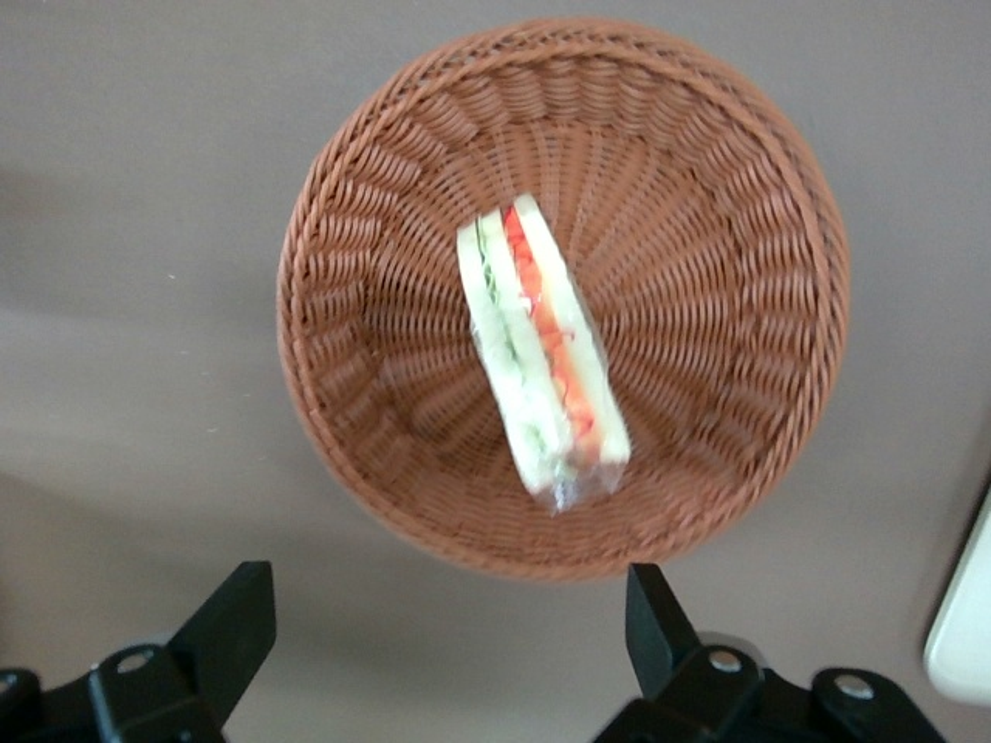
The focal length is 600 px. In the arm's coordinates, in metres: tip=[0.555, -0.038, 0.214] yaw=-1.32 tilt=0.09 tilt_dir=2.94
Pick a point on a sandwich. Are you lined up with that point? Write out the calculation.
Sandwich: pixel (542, 364)
Spot straight below the gripper: (489, 386)
Offset right in the image ~ 0.029 m
Offset up in the image ~ 0.031 m
Image right, in the arm's axes = (cos(yaw), sin(yaw)) = (cos(-1.32), sin(-1.32)) = (0.248, -0.969)
Image up, in the arm's axes = (-sin(yaw), cos(yaw)) = (0.969, 0.248)
Move = offset right * image right + offset up * image up = 0.029 * (0.248, -0.969) + 0.031 * (0.969, 0.248) = (0.037, -0.020) m
Target = tip + move = (0.555, -0.038) + (0.037, -0.020) = (0.592, -0.058) m
Length of the move = sqrt(0.037**2 + (-0.020)**2) = 0.042 m
Lined up (within 0.02 m)? 0.042 >= 0.02, so no
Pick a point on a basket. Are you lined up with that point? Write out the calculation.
Basket: pixel (387, 465)
Spot straight below the gripper: (489, 386)
Offset right in the image ~ -0.060 m
Offset up in the image ~ -0.044 m
Image right, in the arm's axes = (cos(yaw), sin(yaw)) = (cos(-1.32), sin(-1.32)) = (0.248, -0.969)
Image up, in the arm's axes = (-sin(yaw), cos(yaw)) = (0.969, 0.248)
Move = offset right * image right + offset up * image up = -0.060 * (0.248, -0.969) + (-0.044) * (0.969, 0.248) = (-0.058, 0.047) m
Target = tip + move = (0.555, -0.038) + (-0.058, 0.047) = (0.497, 0.009) m
Length of the move = sqrt((-0.058)**2 + 0.047**2) = 0.075 m
Lined up (within 0.02 m)? 0.075 >= 0.02, so no
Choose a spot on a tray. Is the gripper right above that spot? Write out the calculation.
Tray: pixel (963, 619)
Spot straight below the gripper: (489, 386)
Offset right in the image ~ 0.322 m
Offset up in the image ~ -0.170 m
Image right, in the arm's axes = (cos(yaw), sin(yaw)) = (cos(-1.32), sin(-1.32)) = (0.248, -0.969)
Image up, in the arm's axes = (-sin(yaw), cos(yaw)) = (0.969, 0.248)
Move = offset right * image right + offset up * image up = 0.322 * (0.248, -0.969) + (-0.170) * (0.969, 0.248) = (-0.085, -0.354) m
Target = tip + move = (0.555, -0.038) + (-0.085, -0.354) = (0.470, -0.392) m
Length of the move = sqrt((-0.085)**2 + (-0.354)**2) = 0.364 m
Lined up (within 0.02 m)? 0.364 >= 0.02, so no
